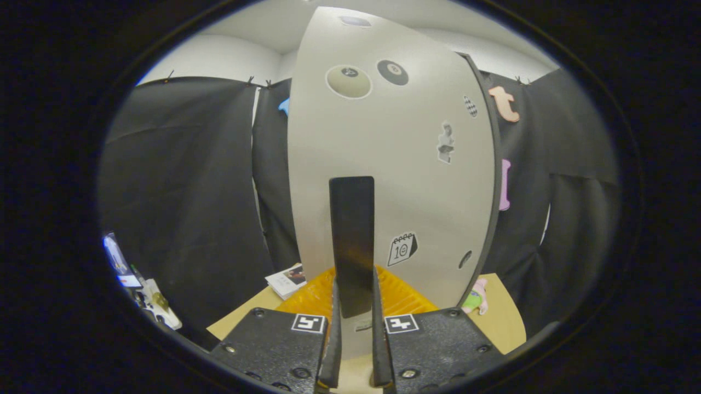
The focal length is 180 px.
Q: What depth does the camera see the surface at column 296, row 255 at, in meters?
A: ~0.932 meters
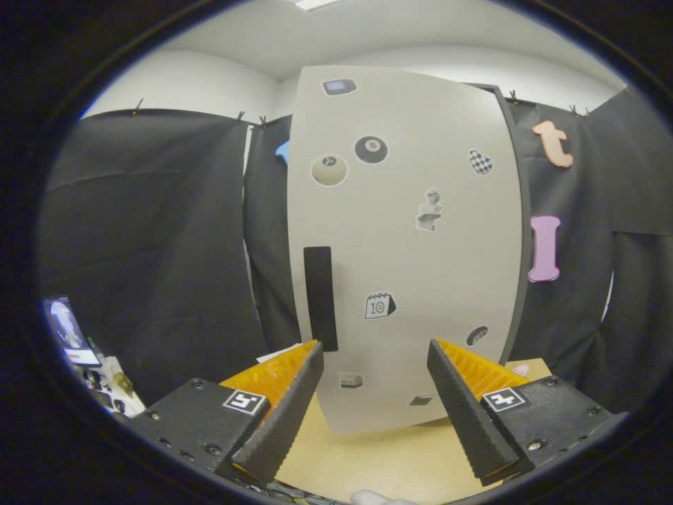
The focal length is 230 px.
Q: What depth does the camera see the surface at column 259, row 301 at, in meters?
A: ~1.188 meters
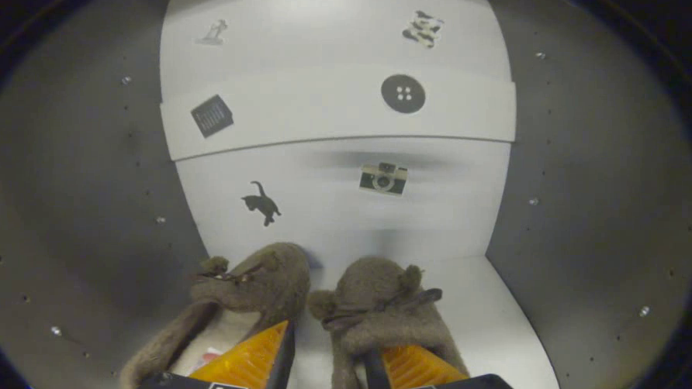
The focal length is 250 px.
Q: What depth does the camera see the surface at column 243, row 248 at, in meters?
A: ~0.276 meters
